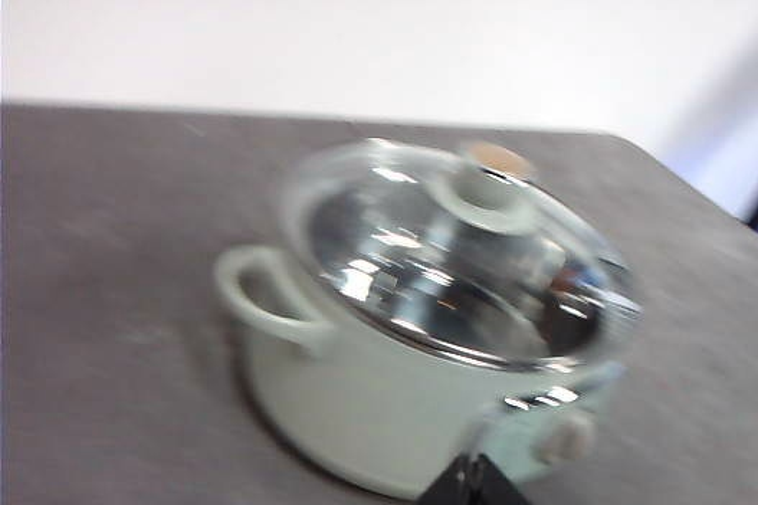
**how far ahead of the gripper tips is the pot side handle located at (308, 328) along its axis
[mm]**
196 millimeters.

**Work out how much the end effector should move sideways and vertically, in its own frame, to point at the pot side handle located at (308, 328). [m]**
0.082 meters left, 0.036 meters down.

